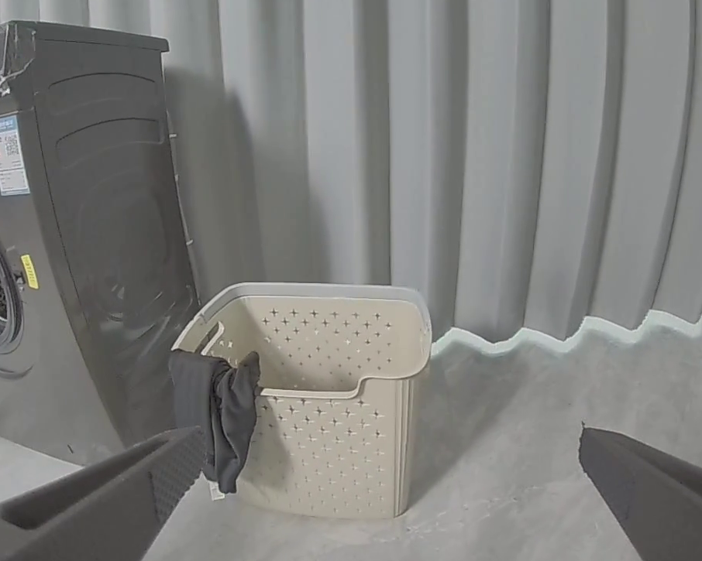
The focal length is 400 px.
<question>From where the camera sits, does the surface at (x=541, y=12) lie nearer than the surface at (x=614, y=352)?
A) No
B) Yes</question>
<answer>B)</answer>
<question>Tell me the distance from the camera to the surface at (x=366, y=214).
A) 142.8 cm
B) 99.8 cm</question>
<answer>B)</answer>
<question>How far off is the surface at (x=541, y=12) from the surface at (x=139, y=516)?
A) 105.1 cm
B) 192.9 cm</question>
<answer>A)</answer>
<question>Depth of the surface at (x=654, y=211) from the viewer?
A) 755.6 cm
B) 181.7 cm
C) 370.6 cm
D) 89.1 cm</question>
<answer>D)</answer>
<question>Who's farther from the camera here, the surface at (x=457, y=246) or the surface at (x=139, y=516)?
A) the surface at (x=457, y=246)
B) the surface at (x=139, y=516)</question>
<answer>A)</answer>
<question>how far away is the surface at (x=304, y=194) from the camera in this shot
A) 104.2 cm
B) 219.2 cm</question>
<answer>A)</answer>
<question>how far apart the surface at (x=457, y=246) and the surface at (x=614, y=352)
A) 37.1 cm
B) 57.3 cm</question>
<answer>B)</answer>
